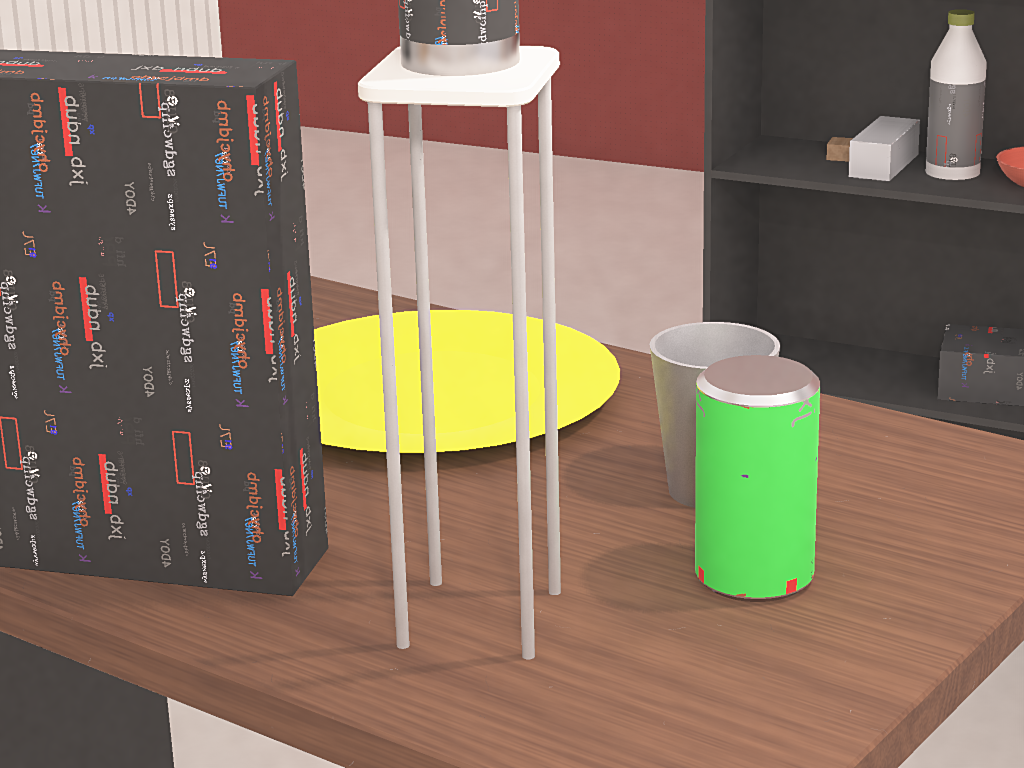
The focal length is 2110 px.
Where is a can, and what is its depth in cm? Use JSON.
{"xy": [756, 477], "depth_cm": 111.7}
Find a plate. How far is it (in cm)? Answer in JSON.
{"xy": [458, 380], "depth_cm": 144.8}
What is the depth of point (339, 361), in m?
1.48
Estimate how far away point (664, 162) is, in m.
4.50
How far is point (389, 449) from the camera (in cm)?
106.9
